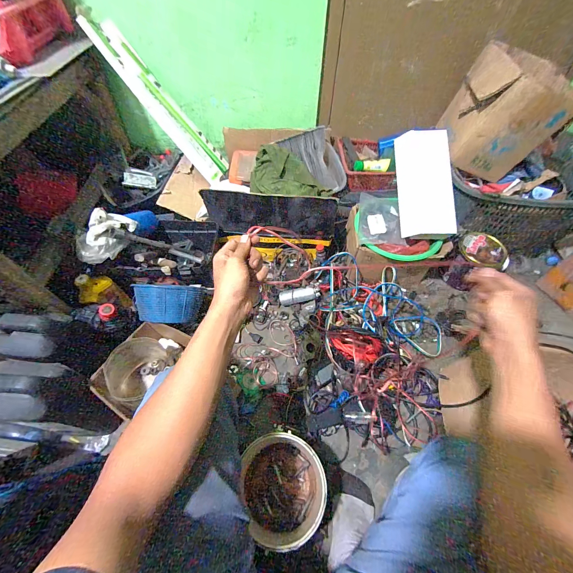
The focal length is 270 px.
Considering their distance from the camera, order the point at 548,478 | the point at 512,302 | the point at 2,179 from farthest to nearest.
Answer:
the point at 2,179, the point at 512,302, the point at 548,478

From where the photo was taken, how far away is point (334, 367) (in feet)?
2.450

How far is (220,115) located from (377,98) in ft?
1.778

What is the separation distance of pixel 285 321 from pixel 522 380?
2.168 feet

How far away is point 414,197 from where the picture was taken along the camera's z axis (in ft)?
2.650

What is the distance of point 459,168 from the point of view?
0.818 metres

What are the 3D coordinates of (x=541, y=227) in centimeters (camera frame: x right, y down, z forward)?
(85.8, -19.7, 90.2)

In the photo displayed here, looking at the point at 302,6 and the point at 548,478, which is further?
the point at 302,6

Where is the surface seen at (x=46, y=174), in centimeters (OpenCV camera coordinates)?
(-62.8, -29.2, 70.2)

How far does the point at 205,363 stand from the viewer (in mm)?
355

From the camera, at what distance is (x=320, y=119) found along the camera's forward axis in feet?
3.124

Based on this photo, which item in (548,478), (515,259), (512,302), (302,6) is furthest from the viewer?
(515,259)

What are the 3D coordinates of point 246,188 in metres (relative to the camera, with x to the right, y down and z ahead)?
(-0.138, -0.344, 0.939)

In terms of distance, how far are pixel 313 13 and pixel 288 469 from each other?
122.3 centimetres

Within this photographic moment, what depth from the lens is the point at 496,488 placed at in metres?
0.299

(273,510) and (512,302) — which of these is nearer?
(512,302)

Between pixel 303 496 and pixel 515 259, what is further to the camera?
pixel 515 259

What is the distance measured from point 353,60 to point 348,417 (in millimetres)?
1053

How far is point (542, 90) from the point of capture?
61.2cm

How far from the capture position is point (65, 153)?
2.440 feet

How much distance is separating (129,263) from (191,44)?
692mm

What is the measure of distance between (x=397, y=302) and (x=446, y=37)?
798mm

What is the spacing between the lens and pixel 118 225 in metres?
0.728
